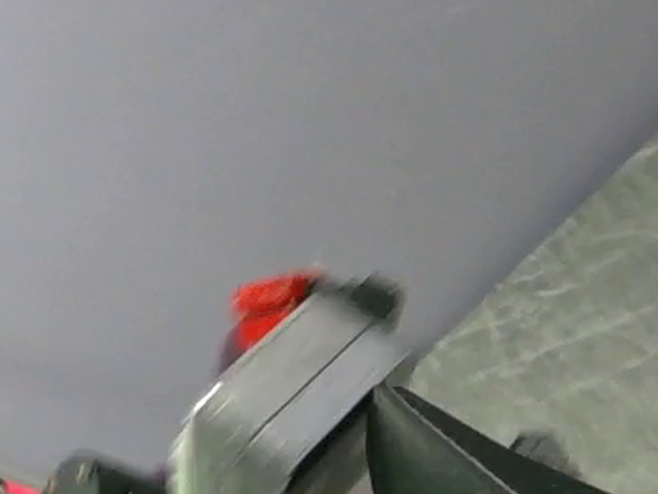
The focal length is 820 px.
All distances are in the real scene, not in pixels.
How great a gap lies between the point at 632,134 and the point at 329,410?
582 millimetres

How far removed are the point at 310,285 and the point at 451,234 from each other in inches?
21.16

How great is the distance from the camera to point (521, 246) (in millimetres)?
717

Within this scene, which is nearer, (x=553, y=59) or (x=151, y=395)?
(x=553, y=59)

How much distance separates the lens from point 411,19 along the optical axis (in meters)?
0.593

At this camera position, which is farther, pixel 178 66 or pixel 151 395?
pixel 151 395

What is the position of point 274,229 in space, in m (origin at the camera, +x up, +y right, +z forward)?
(0.015, -0.047, 0.681)

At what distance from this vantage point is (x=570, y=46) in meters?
0.624

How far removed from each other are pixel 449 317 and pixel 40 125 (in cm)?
38.9

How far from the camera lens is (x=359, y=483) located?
0.166m

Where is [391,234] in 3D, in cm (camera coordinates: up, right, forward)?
(0.9, 4.7, 69.7)

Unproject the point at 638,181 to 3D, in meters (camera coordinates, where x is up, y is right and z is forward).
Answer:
(0.045, 0.216, 0.643)

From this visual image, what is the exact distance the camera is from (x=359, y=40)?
1.951 feet

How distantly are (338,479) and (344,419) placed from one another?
0.053ft

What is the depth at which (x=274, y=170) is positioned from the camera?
64.7 centimetres

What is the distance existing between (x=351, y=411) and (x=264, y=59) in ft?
1.550

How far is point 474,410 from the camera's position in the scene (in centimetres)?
67.3

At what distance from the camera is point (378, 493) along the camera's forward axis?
0.436ft

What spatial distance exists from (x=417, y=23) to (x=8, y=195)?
339 mm

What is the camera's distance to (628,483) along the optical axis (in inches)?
21.05

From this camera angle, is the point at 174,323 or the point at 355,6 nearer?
the point at 355,6
